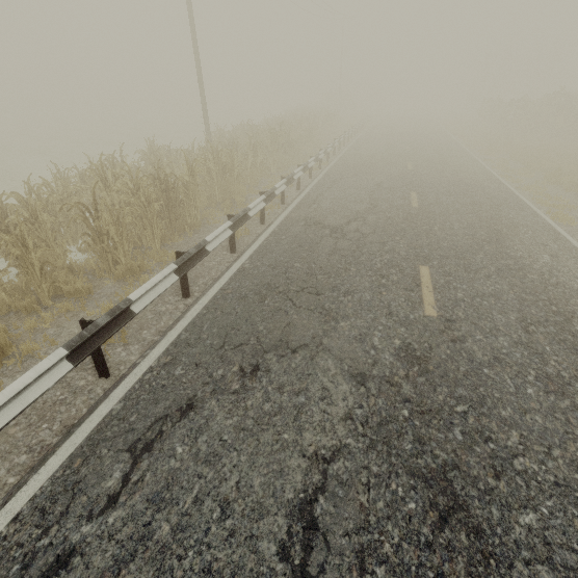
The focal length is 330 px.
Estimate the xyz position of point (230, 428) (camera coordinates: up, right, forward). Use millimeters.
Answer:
(-1443, -615, 3458)

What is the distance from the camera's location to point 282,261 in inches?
271

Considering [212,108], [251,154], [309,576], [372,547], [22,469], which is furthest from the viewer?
[212,108]

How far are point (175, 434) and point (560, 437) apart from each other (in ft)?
12.8

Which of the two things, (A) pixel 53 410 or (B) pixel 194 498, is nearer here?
(B) pixel 194 498

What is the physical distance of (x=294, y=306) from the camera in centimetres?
542

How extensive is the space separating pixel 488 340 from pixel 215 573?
13.9 feet

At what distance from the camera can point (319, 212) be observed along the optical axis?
9.64m

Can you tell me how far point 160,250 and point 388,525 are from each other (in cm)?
658

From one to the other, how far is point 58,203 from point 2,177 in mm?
12728

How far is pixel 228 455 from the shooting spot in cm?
320

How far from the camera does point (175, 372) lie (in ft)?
13.7

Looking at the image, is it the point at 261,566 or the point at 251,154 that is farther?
the point at 251,154

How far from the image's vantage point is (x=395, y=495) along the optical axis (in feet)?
9.56

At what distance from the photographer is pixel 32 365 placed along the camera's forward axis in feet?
14.6

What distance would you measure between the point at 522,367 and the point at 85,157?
81.3 feet

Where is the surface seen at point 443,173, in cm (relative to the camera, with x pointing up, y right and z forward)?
(499, 659, 1437)

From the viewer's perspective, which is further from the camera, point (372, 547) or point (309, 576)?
point (372, 547)

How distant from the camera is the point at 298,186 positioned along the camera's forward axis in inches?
490

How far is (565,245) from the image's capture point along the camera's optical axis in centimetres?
799

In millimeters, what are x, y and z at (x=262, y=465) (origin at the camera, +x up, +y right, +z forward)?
(-1634, -253, 3121)

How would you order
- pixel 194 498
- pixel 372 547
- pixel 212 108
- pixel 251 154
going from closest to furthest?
1. pixel 372 547
2. pixel 194 498
3. pixel 251 154
4. pixel 212 108
